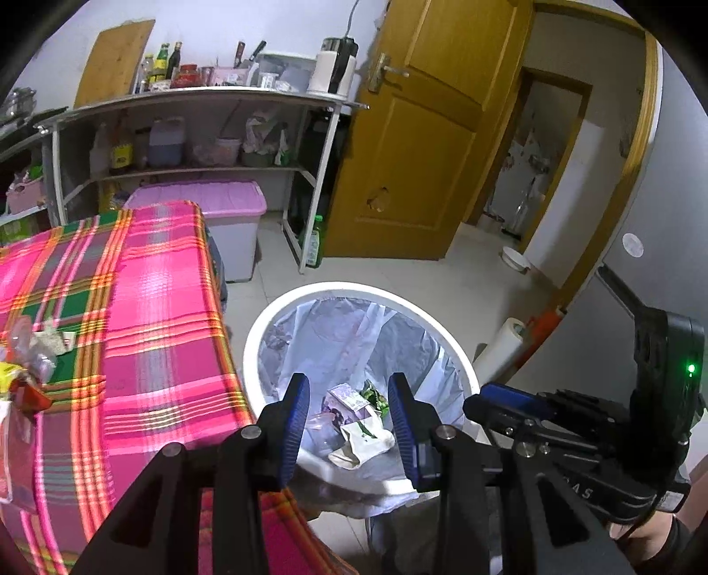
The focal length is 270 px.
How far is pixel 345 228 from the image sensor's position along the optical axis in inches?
48.02

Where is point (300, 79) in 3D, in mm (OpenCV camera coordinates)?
(-190, -866, 739)

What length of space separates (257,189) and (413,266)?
36.21 inches

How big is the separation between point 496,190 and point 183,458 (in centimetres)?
325.4

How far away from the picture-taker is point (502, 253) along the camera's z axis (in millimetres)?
2225

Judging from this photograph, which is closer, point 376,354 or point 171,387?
point 171,387

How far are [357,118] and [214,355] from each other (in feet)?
3.44

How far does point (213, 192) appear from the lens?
855 millimetres

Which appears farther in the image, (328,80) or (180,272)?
(328,80)

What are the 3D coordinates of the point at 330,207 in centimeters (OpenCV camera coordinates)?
(-9.0, -44.3, 112.3)

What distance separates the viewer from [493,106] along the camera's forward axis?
96.4 cm

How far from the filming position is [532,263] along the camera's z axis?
210.2 centimetres

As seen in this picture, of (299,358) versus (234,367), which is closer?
(234,367)

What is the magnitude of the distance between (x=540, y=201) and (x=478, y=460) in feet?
12.58

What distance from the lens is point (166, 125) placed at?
70.1 centimetres

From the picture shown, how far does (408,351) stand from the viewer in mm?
361

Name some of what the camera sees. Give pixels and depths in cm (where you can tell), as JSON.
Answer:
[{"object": "yellow wooden door", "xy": [421, 133], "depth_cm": 100.2}, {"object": "white paper bag", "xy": [363, 442], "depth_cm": 26.1}, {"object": "paper roll", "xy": [500, 345], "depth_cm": 84.9}, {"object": "clear plastic cup", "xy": [321, 427]}, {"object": "plaid tablecloth", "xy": [146, 319], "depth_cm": 18.3}, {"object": "metal shelf rack", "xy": [210, 92]}]

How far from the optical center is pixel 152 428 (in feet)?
0.41
